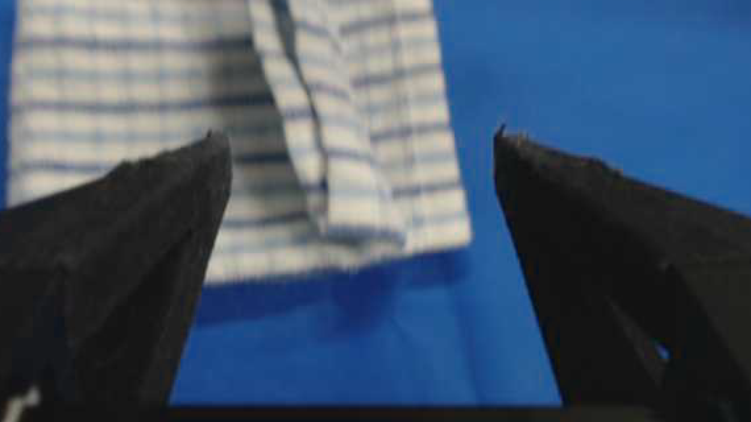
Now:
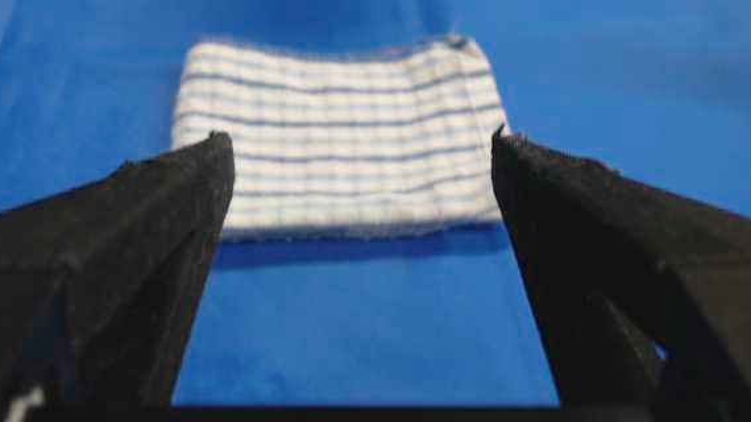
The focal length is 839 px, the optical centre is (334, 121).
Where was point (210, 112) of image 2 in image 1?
[58, 100]
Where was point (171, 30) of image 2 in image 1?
out of view
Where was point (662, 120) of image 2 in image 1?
[659, 61]
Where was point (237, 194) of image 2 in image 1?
hidden
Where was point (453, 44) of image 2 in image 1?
out of view
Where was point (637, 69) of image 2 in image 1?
out of view
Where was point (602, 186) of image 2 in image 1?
on the gripper
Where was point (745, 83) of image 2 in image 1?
out of view
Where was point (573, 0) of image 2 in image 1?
out of view
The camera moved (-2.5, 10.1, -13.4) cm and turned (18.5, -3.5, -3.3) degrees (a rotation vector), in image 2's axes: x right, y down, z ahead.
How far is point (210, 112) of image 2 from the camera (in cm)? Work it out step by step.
Match in image 1: (58, 100)
Lens distortion: small
Corrected for the turn = (58, 100) rotated by (-18.5, 3.5, 3.3) degrees = (98, 361)
Disparity in y = 361 - 112 = 249 px
Pixels from centre = 361 - 121 = 240 px
Depth = (focal length * move down - pixels from centre * move ahead) / disparity = (839 * 10.1 - 240 * (-13.4)) / 249 = (8473.9 - (-3216)) / 249 = 11689.9 / 249 = 46.9 cm
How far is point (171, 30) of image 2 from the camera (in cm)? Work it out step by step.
Match in image 1: out of view, so can't triangulate
Estimated depth ~ 54.5 cm
